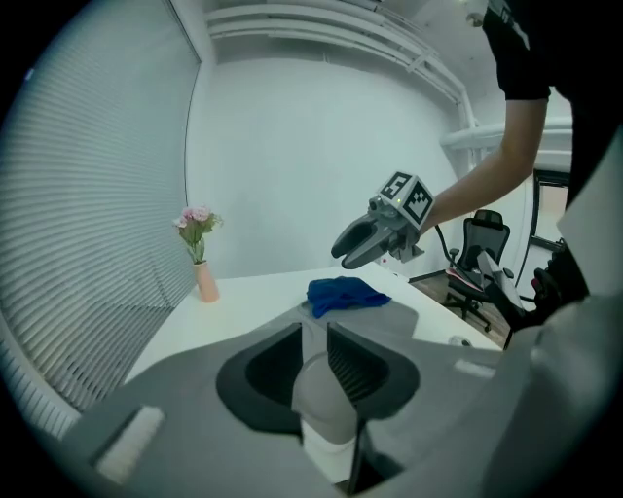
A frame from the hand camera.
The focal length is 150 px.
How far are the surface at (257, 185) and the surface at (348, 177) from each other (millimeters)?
735 mm

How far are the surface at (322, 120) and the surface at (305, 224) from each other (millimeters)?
895 mm

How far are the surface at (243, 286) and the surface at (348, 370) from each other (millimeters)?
509 mm

